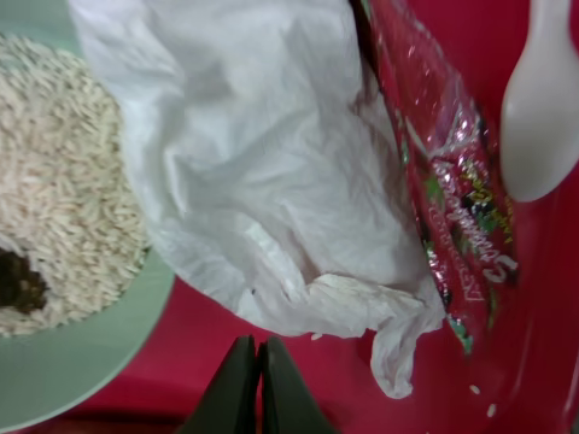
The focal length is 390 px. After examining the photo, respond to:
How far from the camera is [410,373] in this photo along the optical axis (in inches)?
5.92

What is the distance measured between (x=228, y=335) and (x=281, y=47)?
103 millimetres

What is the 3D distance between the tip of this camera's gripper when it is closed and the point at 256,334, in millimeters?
55

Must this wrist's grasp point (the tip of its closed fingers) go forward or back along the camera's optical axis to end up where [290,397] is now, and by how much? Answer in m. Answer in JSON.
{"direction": "back", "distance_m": 0.031}

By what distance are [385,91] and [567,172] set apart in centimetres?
7.7

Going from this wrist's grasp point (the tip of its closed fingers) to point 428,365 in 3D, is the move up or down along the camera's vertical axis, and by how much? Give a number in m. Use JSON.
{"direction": "down", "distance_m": 0.027}

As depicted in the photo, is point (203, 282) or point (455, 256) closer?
point (203, 282)

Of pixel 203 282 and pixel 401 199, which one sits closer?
pixel 203 282

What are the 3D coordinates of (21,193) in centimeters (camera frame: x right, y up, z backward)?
(-7.9, 0.7, -11.0)

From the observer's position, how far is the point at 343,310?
126mm

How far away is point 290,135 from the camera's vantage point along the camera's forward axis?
0.332 feet

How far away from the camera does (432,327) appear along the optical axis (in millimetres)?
148

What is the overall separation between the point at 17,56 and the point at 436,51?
130 millimetres

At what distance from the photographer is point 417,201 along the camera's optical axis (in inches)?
4.79

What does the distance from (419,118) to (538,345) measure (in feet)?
0.357

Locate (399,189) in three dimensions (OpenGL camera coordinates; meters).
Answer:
(0.035, 0.009, -0.126)

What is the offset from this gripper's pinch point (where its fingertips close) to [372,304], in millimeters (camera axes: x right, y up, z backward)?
(34, 6, -34)

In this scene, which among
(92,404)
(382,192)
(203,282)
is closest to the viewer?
(203,282)

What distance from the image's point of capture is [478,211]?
0.442 feet

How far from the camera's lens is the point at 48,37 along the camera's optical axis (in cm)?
11.4

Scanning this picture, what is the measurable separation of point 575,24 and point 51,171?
0.579ft

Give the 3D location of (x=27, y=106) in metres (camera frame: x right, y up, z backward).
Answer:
(-0.080, 0.034, -0.113)

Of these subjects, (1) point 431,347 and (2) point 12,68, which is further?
(1) point 431,347

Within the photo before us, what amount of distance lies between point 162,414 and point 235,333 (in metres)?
0.045

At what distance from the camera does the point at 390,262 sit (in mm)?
128

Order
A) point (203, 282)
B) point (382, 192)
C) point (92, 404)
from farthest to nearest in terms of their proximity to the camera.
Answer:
1. point (92, 404)
2. point (382, 192)
3. point (203, 282)

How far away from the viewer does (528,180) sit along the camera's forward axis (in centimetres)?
14.2
